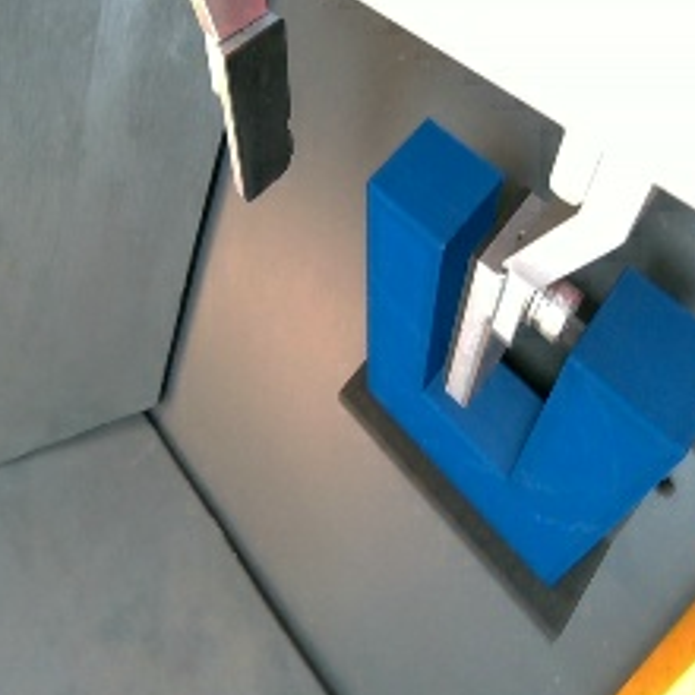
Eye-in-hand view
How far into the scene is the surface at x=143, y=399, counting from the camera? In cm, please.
Looks like 36.9 centimeters.
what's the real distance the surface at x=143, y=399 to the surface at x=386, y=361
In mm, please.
About 239 millimeters apart.
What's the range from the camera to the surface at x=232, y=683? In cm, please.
It's 30.9 centimeters away.
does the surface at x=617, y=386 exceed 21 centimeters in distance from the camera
no
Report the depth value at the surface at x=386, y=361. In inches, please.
It's 8.1 inches away.
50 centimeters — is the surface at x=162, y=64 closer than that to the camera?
yes
